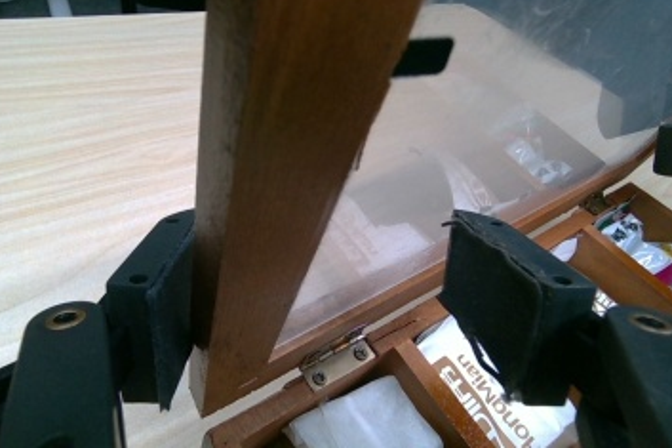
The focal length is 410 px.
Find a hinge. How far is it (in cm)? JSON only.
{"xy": [347, 353], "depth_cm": 12.8}
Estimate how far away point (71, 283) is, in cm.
17.7
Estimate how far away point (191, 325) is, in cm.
8.3
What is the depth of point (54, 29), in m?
0.304
